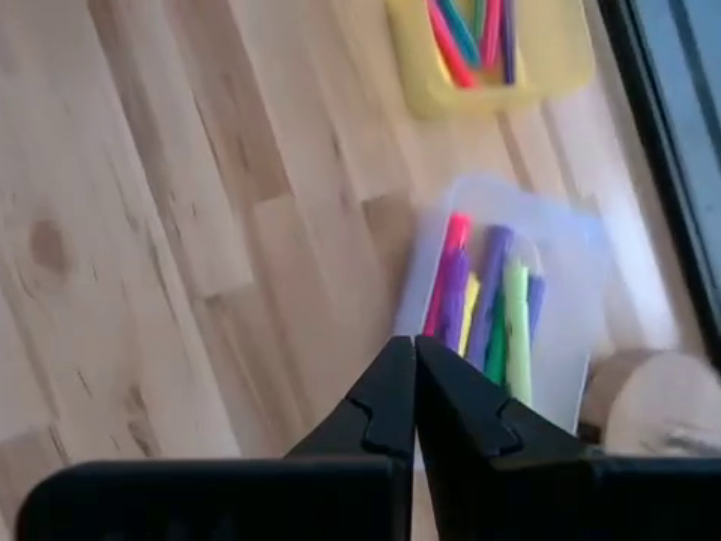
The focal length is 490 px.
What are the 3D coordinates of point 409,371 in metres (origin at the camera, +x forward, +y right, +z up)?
(0.084, 0.008, -0.017)

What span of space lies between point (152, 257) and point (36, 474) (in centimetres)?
14.0

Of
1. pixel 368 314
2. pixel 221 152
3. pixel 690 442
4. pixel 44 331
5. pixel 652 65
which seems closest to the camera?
pixel 44 331

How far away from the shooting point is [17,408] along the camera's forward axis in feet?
0.924

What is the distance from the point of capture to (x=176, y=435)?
0.305 metres

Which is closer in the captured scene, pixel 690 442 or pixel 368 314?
pixel 368 314

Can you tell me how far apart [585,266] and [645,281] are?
2.61 inches

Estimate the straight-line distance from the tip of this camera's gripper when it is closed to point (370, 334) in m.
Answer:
0.239

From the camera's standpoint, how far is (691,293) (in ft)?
1.440

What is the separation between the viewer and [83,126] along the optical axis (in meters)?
0.302

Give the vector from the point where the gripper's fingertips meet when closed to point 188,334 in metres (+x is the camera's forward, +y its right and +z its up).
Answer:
(0.202, -0.122, -0.022)

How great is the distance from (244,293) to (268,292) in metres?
0.016

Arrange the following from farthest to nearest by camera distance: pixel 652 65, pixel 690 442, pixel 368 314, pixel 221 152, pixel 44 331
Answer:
1. pixel 652 65
2. pixel 690 442
3. pixel 368 314
4. pixel 221 152
5. pixel 44 331

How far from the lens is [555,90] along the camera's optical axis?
1.097 feet

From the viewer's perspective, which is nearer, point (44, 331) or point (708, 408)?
point (44, 331)

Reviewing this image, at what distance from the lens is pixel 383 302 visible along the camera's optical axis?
35.1cm

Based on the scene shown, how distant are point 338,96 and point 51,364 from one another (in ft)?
0.831

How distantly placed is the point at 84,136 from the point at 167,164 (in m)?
0.050

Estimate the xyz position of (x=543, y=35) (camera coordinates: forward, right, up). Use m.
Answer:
(0.379, 0.144, 0.185)

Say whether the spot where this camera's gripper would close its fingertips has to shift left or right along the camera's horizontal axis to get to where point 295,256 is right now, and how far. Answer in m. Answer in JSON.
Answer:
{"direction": "left", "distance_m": 0.057}

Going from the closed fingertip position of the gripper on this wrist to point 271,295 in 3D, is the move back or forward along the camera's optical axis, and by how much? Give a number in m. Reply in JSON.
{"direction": "forward", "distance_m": 0.219}

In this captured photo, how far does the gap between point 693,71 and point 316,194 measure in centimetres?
189.1

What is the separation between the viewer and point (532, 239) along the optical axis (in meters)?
0.390

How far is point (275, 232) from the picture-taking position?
1.090 ft

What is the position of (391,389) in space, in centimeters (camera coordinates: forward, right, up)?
(7.7, 0.5, -1.9)

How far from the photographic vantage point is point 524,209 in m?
0.391

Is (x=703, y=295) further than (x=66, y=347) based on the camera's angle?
Yes
